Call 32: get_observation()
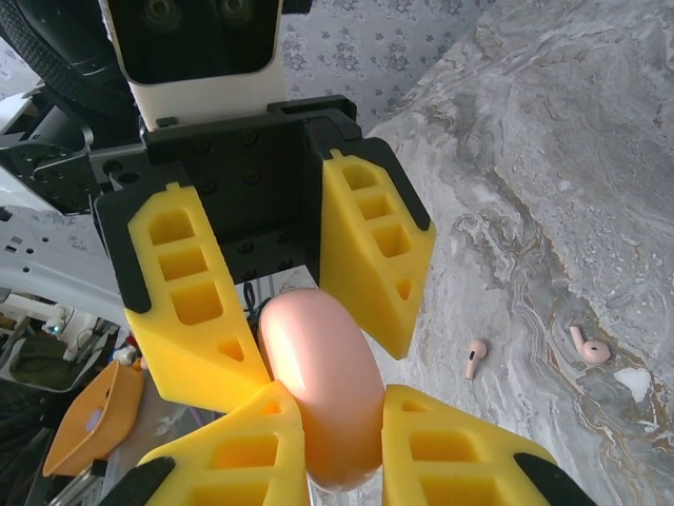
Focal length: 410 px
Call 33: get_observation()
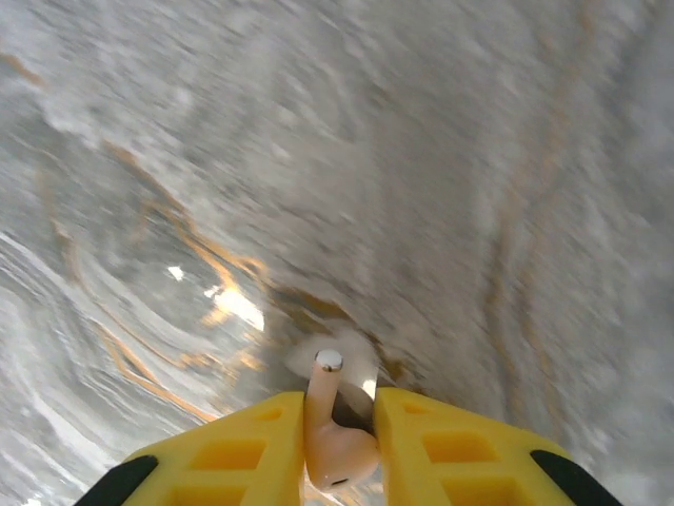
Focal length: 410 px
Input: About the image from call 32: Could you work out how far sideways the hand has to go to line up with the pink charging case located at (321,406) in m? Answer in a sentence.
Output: To line the gripper up with the pink charging case located at (321,406), it needs to move 0.004 m to the left.
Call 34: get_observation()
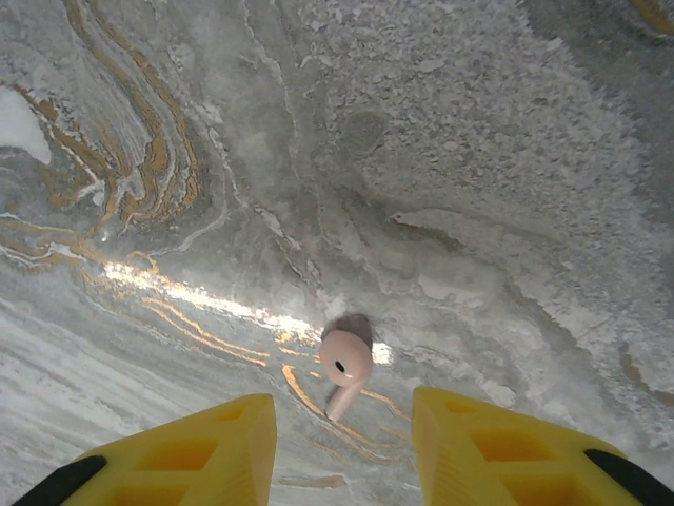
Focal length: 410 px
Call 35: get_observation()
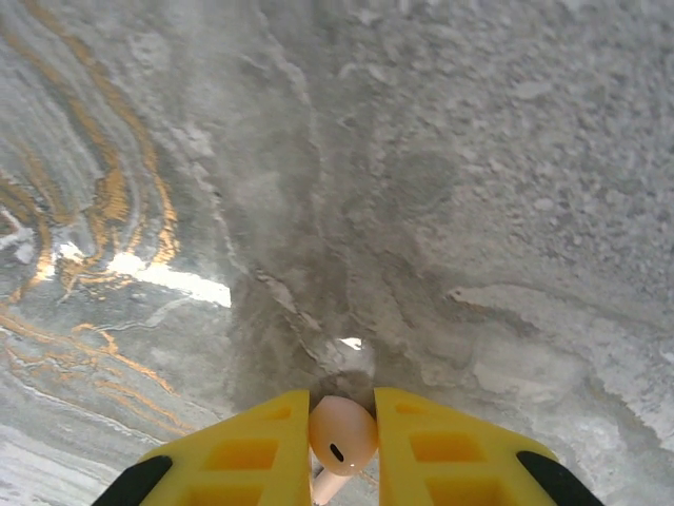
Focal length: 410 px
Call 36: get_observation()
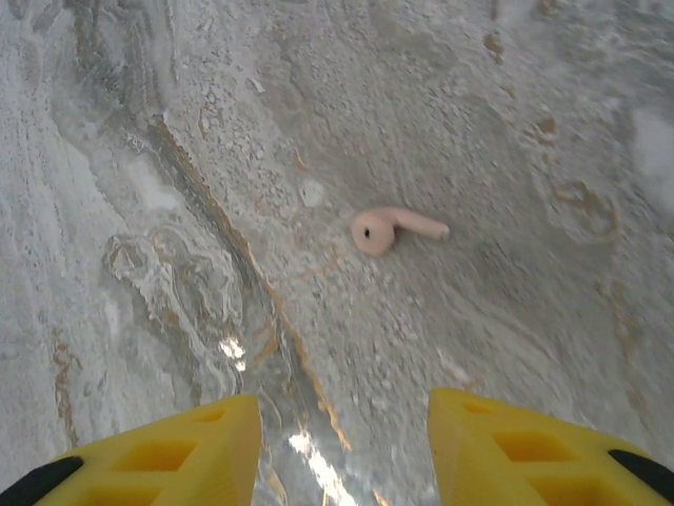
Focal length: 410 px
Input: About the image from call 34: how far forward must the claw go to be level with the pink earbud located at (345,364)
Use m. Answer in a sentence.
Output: Along the gripper's pointing direction, the pink earbud located at (345,364) lies ahead of the fingertips by 0.027 m.
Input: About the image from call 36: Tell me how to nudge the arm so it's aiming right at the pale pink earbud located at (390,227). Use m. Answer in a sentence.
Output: The sideways and vertical offset from the gripper's axis to the pale pink earbud located at (390,227) is 0.017 m to the right and 0.019 m up.
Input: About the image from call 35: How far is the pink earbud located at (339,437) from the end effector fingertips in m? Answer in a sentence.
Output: The pink earbud located at (339,437) lies roughly 0.007 m from the fingertips.
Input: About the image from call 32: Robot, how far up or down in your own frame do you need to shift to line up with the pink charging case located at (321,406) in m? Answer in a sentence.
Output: In the gripper's frame, the pink charging case located at (321,406)'s up/down displacement from the approach line is 0.011 m up.
